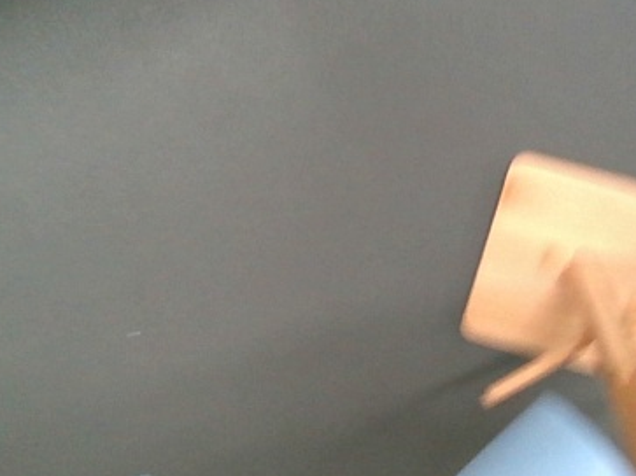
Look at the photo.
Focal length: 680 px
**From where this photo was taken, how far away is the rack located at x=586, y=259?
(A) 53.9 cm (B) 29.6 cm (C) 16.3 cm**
A

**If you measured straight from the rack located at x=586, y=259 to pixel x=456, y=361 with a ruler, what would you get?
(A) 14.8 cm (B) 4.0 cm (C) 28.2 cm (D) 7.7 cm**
A

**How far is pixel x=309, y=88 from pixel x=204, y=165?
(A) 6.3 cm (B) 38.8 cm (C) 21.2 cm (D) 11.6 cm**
D

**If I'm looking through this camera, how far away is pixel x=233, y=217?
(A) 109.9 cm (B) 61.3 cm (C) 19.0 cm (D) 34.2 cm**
B

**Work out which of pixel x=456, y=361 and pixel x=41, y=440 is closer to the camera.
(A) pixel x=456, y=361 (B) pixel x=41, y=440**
A

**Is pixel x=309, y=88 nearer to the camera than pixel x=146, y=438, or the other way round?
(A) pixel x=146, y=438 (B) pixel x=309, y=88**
B

